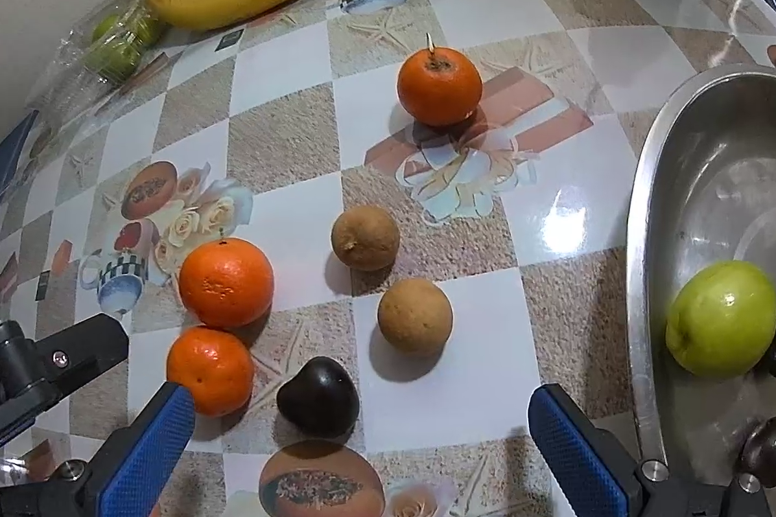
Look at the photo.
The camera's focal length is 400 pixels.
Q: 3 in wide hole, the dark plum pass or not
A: yes
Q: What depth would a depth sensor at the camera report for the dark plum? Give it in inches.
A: 5.0 in
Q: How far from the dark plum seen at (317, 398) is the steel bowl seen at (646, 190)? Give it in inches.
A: 5.0 in
